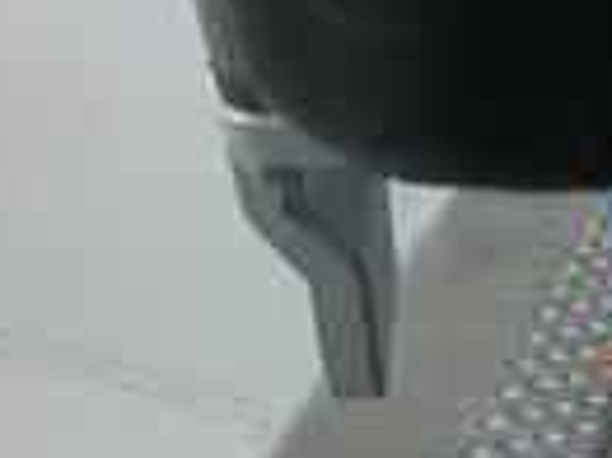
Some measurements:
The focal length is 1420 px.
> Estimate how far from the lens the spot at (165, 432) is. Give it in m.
About 1.598 m.
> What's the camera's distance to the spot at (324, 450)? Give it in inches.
About 18.7 in.
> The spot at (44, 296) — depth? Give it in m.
About 1.636 m.
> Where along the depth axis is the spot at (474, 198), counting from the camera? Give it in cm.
About 63.7 cm.
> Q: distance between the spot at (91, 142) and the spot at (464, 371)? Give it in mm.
About 1037 mm.
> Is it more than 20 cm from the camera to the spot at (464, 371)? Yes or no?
Yes.
